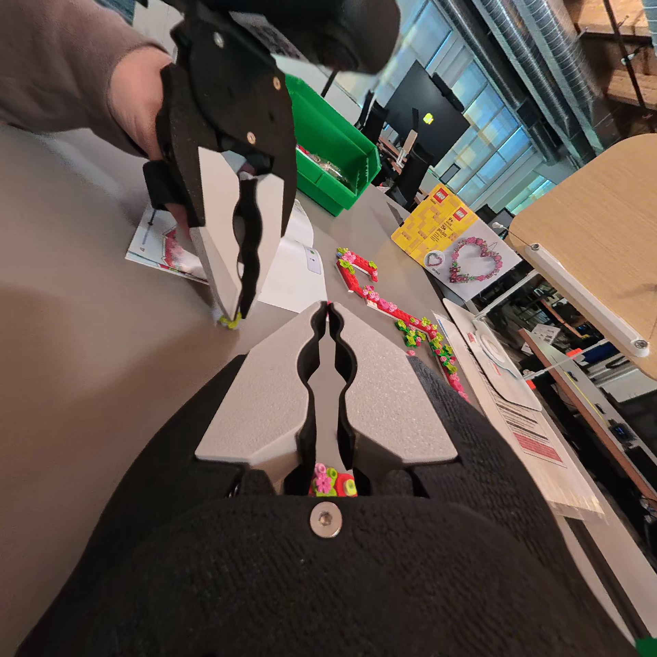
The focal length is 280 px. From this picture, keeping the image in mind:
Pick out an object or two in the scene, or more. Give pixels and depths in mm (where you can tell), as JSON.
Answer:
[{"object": "yellow box", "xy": [444, 231], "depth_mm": 570}, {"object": "green bin", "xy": [330, 156]}]

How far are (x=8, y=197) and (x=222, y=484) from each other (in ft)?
0.730

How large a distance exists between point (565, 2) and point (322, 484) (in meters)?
6.299

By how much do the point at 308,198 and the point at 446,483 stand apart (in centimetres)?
47.8

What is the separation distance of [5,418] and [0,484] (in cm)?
2.4

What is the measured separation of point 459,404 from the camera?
3.07 inches

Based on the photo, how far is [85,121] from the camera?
19.0 centimetres

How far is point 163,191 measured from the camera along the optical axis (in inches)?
6.22

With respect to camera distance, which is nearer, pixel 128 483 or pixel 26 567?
pixel 128 483

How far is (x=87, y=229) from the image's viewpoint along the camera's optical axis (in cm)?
17.9

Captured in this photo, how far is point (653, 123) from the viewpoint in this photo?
13.157 feet

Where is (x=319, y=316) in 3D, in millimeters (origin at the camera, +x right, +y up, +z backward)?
(-4, 5, -121)

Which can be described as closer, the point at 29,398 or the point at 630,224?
the point at 29,398

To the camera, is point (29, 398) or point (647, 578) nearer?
point (29, 398)

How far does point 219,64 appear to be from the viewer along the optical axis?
143 mm

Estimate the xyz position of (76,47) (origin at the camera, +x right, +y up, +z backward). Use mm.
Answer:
(-144, 161, -157)

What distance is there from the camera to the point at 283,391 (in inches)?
3.22

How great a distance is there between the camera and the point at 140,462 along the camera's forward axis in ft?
0.208
